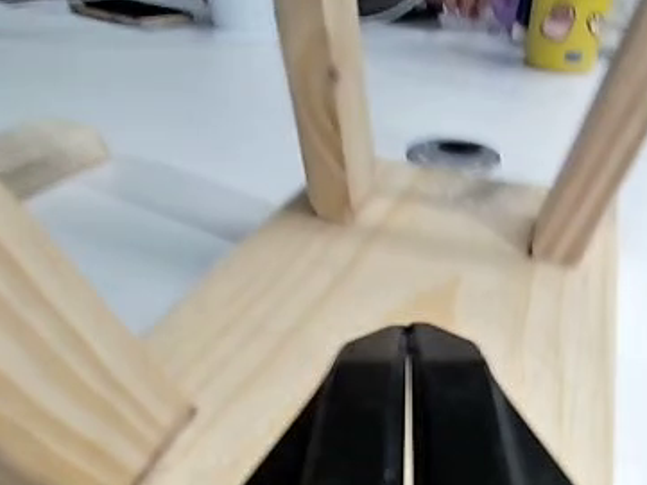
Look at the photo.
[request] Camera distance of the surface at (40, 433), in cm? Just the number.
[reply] 9.5
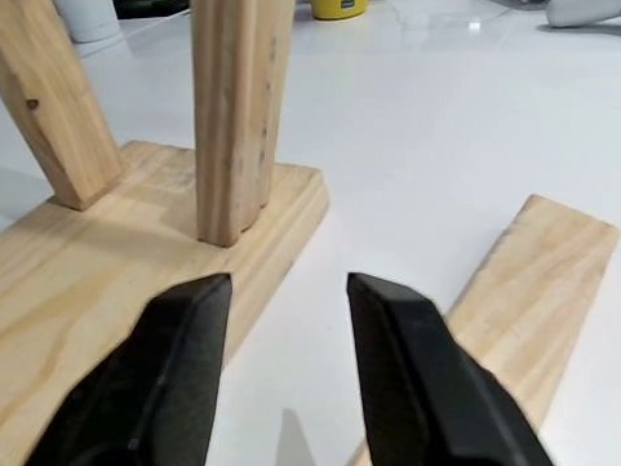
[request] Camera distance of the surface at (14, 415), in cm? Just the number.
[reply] 11.2
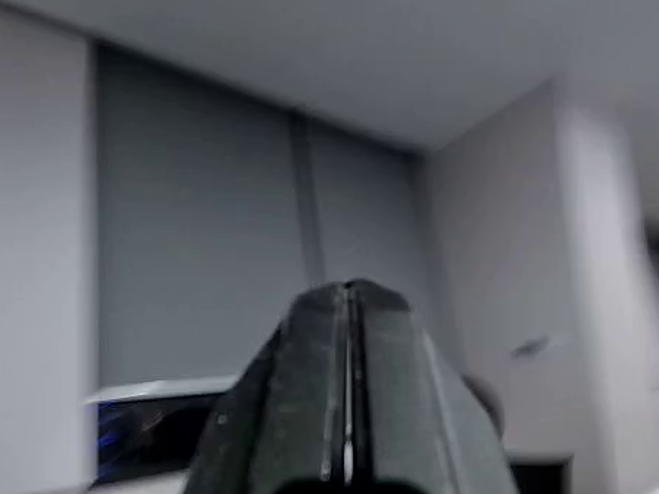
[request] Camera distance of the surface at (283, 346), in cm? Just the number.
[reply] 6.6
